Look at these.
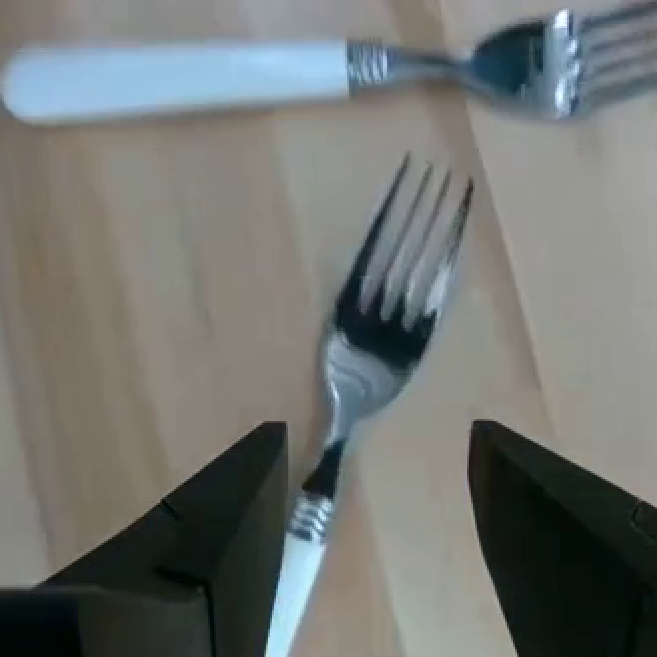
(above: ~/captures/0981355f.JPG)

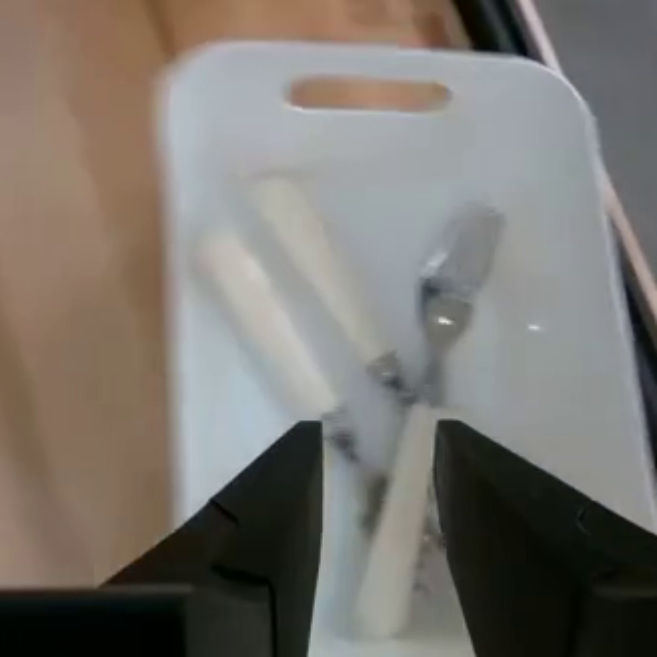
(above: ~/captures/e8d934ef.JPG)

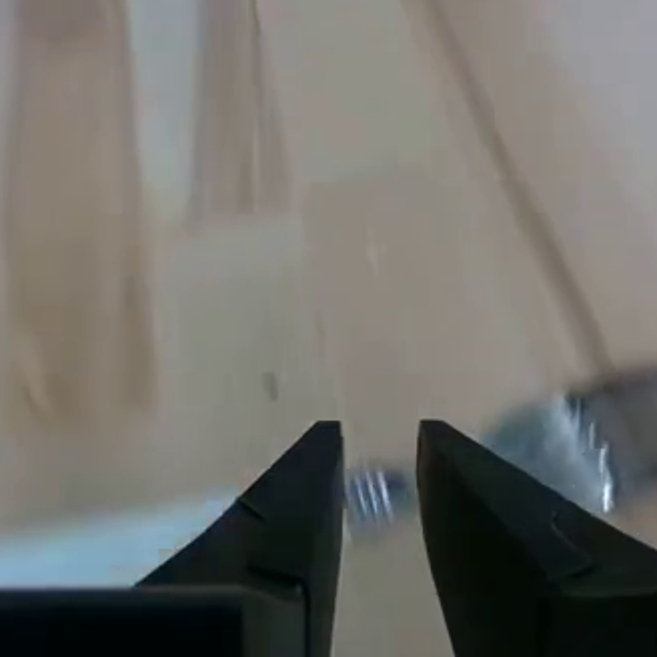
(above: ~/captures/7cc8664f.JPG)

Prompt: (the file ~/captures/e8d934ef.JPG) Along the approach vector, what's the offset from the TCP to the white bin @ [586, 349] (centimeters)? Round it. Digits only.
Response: 10

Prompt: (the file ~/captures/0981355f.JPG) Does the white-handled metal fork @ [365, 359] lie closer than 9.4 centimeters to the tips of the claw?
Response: yes

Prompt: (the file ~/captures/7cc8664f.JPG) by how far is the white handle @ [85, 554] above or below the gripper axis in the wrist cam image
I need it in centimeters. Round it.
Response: down: 4

